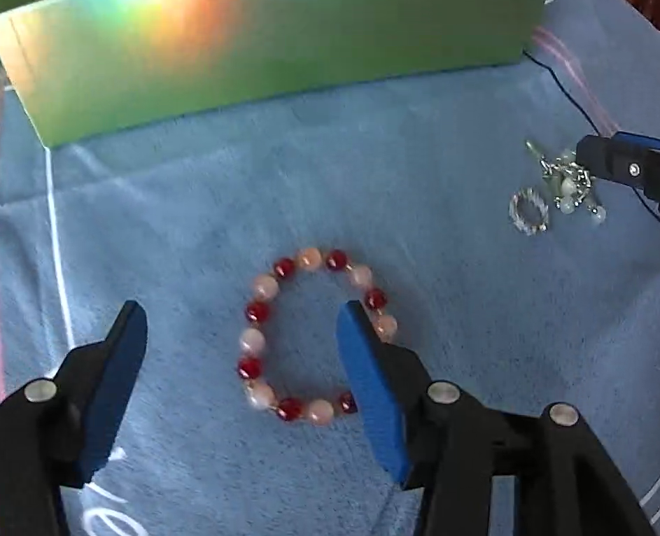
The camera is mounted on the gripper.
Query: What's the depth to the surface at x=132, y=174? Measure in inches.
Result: Close to 6.3 in.
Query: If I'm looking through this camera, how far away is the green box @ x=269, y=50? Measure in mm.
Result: Depth: 159 mm.
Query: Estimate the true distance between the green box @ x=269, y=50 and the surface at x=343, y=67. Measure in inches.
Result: Straight line: 1.6 in.
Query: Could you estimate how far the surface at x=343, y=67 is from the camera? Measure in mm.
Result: Somewhere near 186 mm.
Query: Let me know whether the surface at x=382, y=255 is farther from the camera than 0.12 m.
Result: Yes.
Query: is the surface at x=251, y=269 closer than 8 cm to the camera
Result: No.
